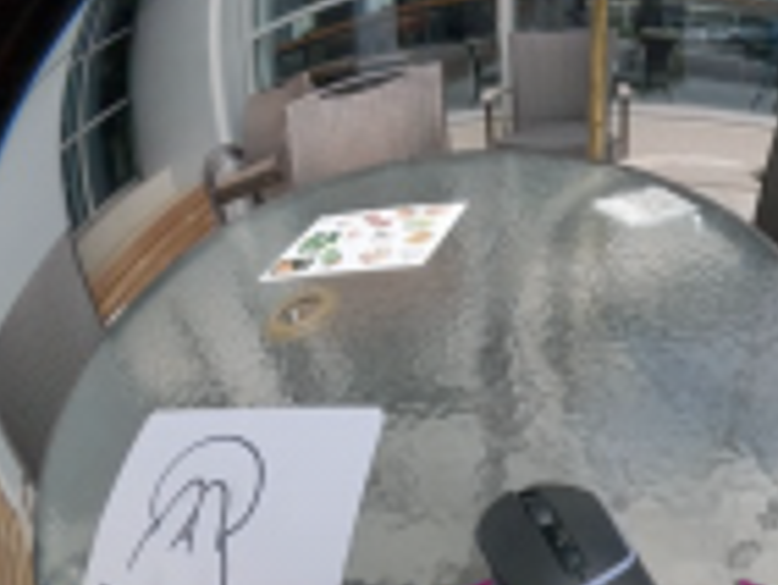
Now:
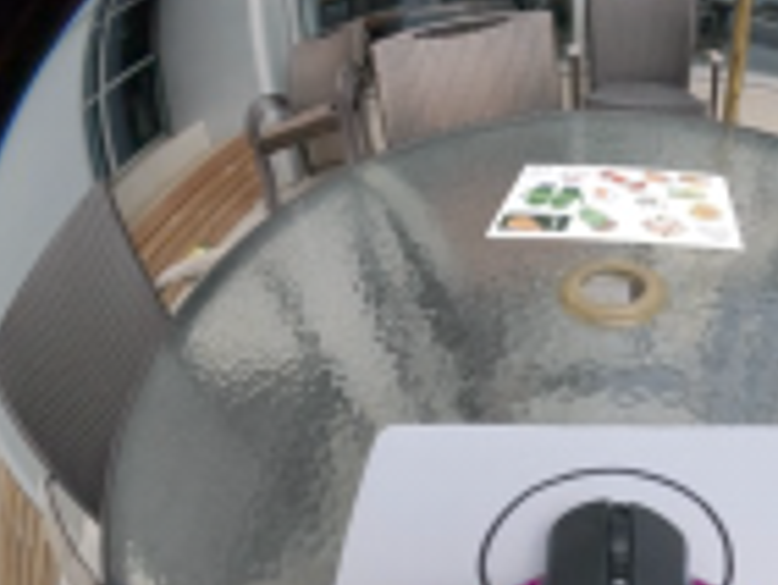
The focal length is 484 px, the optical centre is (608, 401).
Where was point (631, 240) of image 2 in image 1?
[343, 270]
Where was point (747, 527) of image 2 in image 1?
[280, 477]
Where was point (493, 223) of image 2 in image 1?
[268, 269]
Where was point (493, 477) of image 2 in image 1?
[181, 440]
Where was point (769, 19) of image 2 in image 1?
[698, 49]
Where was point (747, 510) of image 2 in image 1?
[286, 466]
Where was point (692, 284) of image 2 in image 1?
[359, 299]
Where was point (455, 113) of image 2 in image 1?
[353, 166]
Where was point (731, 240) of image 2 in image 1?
[421, 257]
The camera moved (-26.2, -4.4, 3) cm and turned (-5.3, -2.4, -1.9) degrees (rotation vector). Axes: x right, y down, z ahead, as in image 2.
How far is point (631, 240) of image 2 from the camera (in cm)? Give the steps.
Same point in image 1: (343, 270)
Lens distortion: too large to triangulate
Depth by eye: about 38.4 cm
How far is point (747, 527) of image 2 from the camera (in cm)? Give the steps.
Same point in image 1: (280, 477)
Lens distortion: too large to triangulate
Depth by eye: about 22.6 cm
